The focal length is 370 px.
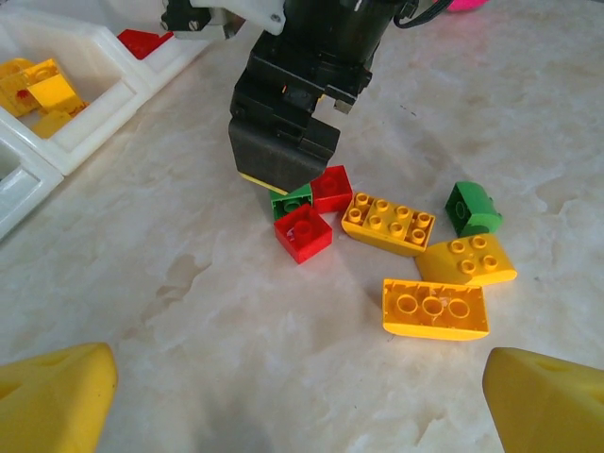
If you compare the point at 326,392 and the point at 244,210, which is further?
the point at 244,210

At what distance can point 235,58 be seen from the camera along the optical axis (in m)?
0.443

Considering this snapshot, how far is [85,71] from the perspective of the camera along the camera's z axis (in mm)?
363

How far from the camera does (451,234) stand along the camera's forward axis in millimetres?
288

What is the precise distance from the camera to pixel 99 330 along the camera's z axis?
26.1cm

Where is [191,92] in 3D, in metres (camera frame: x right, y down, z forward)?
(-0.116, -0.151, 0.410)

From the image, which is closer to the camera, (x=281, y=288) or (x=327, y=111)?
(x=281, y=288)

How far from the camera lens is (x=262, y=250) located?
0.953 feet

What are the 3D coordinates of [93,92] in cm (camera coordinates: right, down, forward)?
(-21.1, -14.4, 38.5)

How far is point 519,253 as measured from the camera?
0.904 ft

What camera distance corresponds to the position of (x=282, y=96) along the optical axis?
0.657 feet

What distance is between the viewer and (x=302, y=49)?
0.195 meters

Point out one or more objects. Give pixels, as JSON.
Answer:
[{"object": "green brick", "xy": [292, 200]}]

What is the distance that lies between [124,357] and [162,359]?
2.7 cm

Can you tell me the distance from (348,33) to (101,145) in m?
0.288

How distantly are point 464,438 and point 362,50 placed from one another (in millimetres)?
224

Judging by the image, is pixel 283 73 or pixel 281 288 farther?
pixel 281 288

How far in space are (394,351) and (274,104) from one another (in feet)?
0.559
